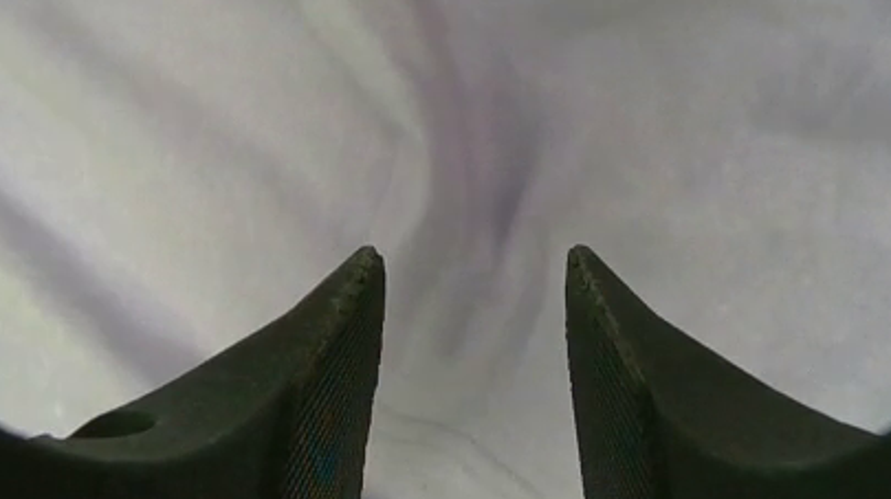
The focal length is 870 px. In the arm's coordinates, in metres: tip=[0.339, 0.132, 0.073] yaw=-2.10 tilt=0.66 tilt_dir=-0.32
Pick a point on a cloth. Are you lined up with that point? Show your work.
Cloth: pixel (799, 29)
Where the gripper would land if lowered straight down: (517, 177)
Error right in the picture ~ 0.062 m
Error up in the picture ~ 0.036 m
Picture right, in the arm's axes = (cos(yaw), sin(yaw)) = (cos(-2.10), sin(-2.10)) = (-0.505, -0.863)
Picture up, in the arm's axes = (-sin(yaw), cos(yaw)) = (0.863, -0.505)
Move = error right * picture right + error up * picture up = 0.062 * (-0.505, -0.863) + 0.036 * (0.863, -0.505) = (0.000, -0.072) m
Goal = tip + move = (0.339, 0.132) + (0.000, -0.072) = (0.339, 0.060) m
Distance to move = sqrt(0.000**2 + (-0.072)**2) = 0.072 m
Lined up (within 0.02 m)? 0.072 >= 0.02, so no
